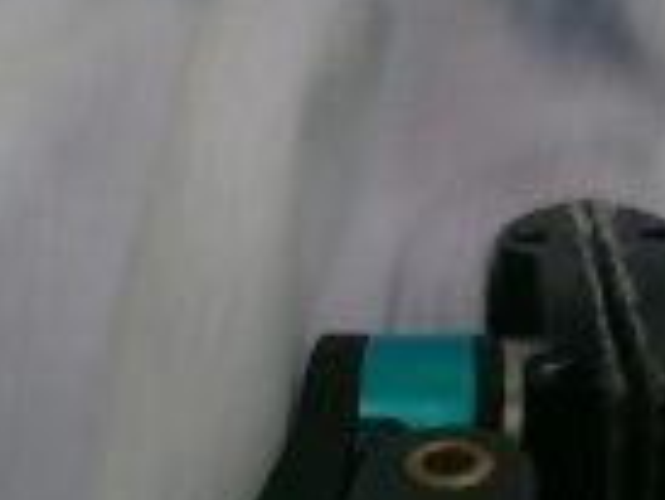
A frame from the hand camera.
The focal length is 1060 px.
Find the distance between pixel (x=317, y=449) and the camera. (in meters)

0.081 m.

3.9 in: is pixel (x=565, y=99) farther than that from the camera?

Yes.

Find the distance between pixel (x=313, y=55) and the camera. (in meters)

0.150 m.

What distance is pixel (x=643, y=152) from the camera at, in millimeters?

138 mm.

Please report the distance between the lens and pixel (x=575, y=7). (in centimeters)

15.1 cm.

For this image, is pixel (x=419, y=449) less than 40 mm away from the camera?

No.

